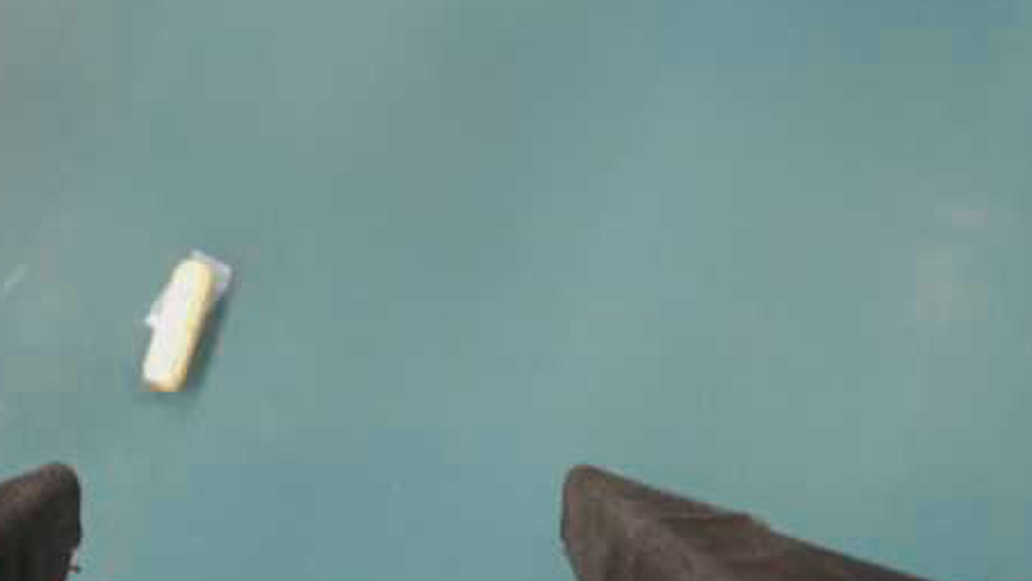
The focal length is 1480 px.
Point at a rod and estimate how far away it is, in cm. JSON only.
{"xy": [181, 322], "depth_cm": 28.7}
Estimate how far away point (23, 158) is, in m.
0.294
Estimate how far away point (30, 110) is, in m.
0.296
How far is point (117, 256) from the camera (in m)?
0.293
